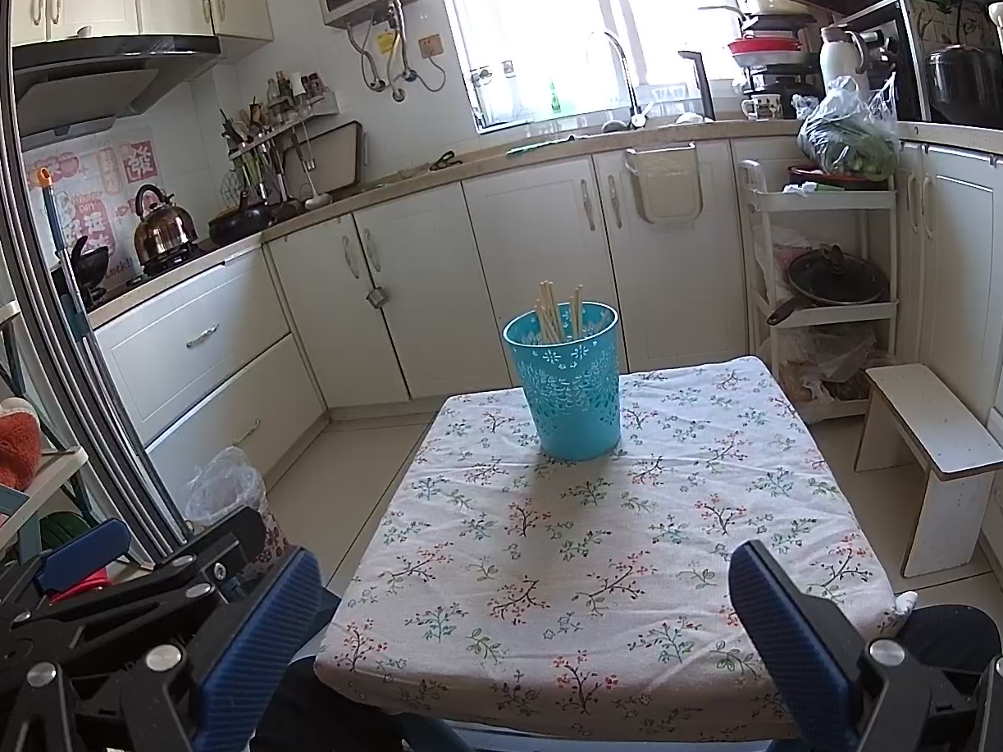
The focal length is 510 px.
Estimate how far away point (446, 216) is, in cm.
133.9
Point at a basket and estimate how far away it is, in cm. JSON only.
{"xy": [568, 380], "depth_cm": 53.6}
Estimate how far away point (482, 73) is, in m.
1.579
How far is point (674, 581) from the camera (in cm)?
40.2
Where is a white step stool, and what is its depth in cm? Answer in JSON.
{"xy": [919, 421], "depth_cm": 71.4}
